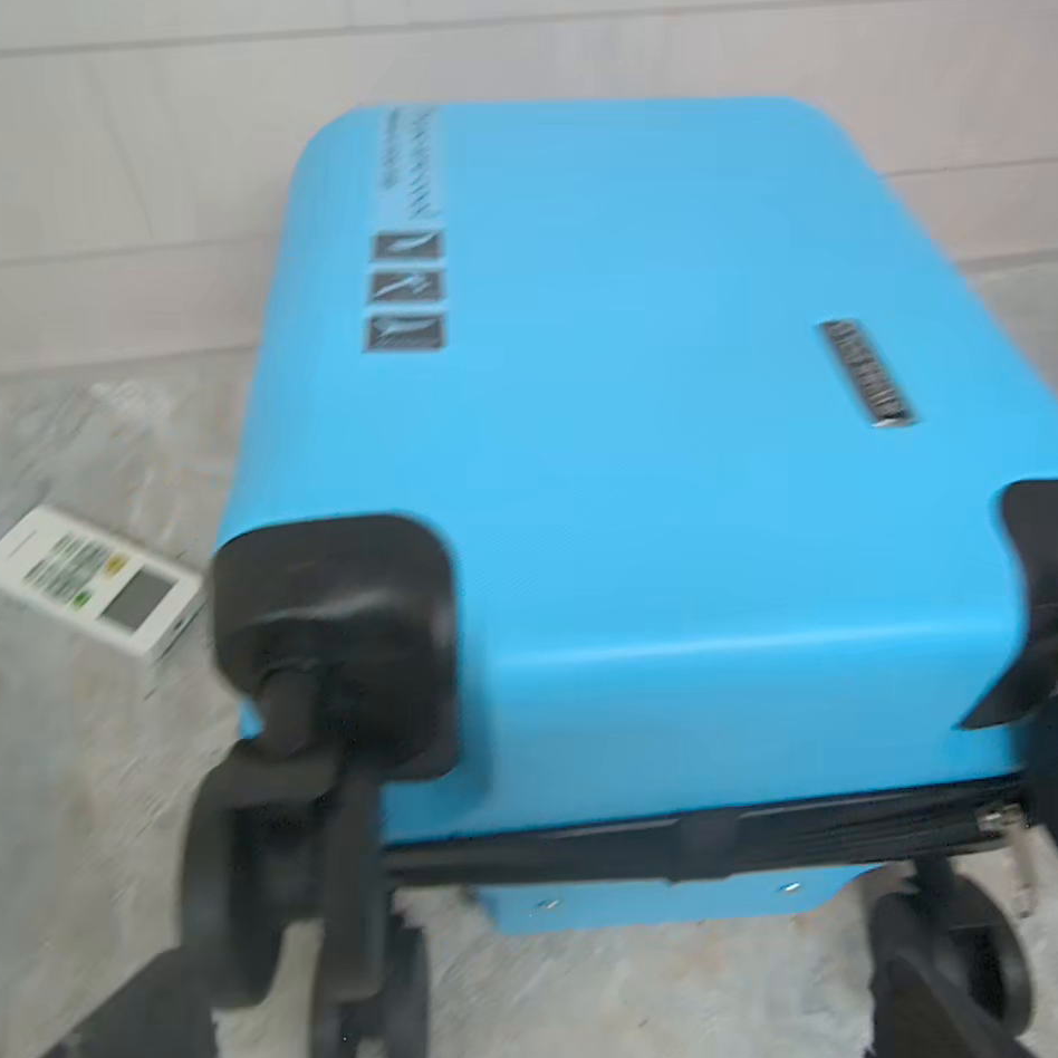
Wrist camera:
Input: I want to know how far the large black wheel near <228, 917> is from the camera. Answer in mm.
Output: 176 mm
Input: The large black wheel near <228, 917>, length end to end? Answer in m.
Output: 0.047 m
